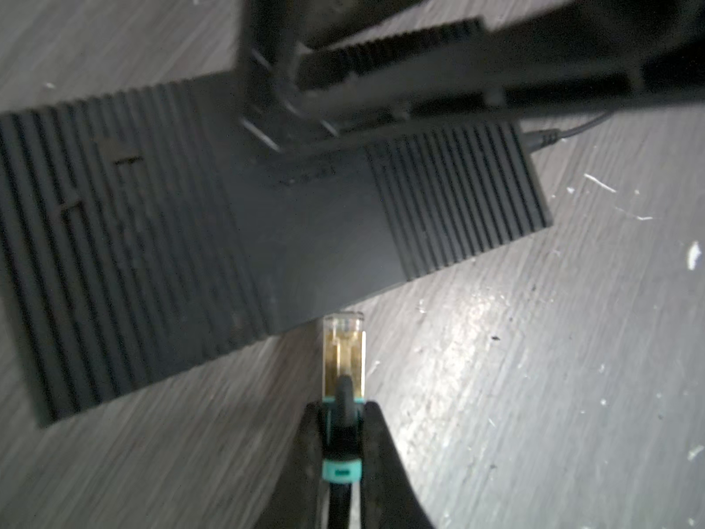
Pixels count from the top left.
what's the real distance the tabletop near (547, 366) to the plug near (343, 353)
8.9 cm.

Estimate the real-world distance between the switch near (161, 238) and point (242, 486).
7.6 cm.

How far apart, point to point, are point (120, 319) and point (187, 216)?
2.8 cm.

